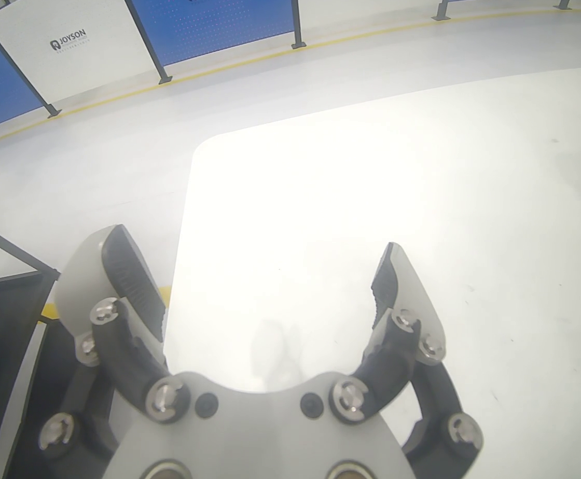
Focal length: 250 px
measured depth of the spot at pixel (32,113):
2520mm.
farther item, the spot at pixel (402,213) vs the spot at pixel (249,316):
The spot at pixel (402,213).
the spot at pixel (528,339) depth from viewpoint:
215mm.
